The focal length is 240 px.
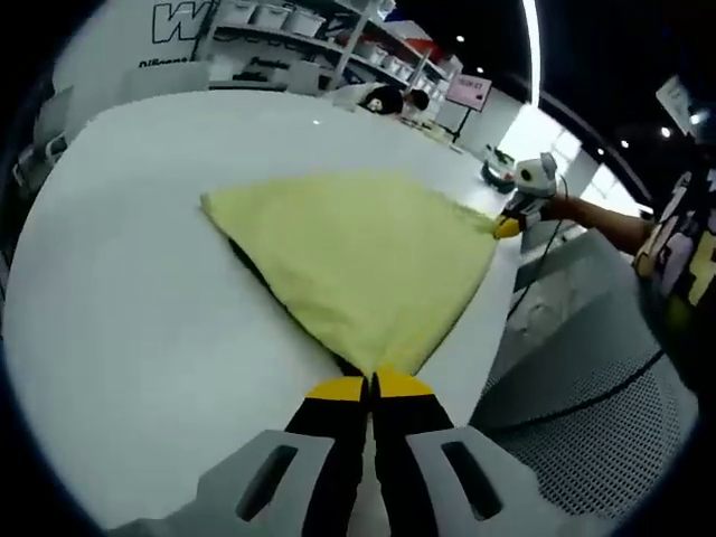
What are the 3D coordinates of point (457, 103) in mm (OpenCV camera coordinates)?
(952, -1673, 1850)

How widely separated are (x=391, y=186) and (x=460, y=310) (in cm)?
21.8

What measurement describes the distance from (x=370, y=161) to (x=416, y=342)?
14.37 inches

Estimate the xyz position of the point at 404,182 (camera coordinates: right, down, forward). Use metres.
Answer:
(0.069, -0.142, 0.375)

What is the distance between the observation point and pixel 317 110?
0.682m

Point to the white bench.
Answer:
[124, 302]

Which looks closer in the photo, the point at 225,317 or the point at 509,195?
the point at 225,317

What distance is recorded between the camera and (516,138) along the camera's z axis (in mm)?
3999

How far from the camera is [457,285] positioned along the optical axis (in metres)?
0.220

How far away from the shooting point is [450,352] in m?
0.168

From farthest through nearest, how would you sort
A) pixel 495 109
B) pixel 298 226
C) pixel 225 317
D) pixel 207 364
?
pixel 495 109, pixel 298 226, pixel 225 317, pixel 207 364

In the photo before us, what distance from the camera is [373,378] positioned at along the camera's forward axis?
108mm

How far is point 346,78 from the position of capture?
2.591 meters

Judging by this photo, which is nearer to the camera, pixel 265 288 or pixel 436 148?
pixel 265 288

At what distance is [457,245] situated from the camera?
0.921ft

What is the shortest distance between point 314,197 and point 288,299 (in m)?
0.134

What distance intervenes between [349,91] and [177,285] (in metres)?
1.850

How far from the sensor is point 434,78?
3.277 m

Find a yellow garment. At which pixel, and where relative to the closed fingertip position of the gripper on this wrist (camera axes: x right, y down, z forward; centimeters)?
(358, 263), offset (-0.1, -5.4, 6.7)
